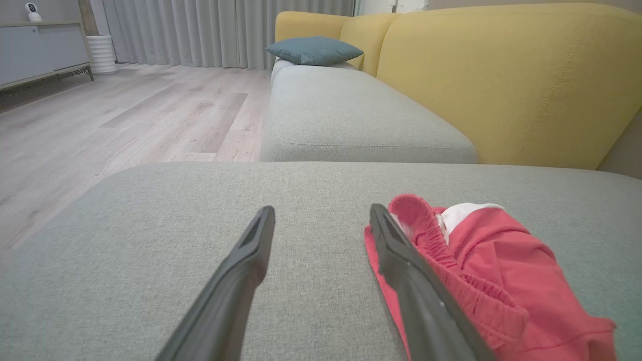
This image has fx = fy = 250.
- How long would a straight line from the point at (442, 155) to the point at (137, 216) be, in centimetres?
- Somewhere around 62cm.
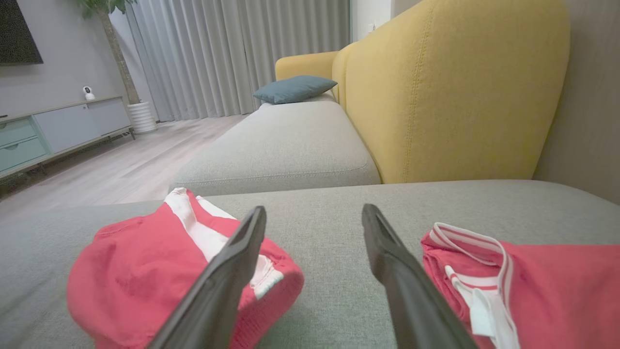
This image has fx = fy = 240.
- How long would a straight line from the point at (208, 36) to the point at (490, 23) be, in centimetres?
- Somewhere around 377cm.
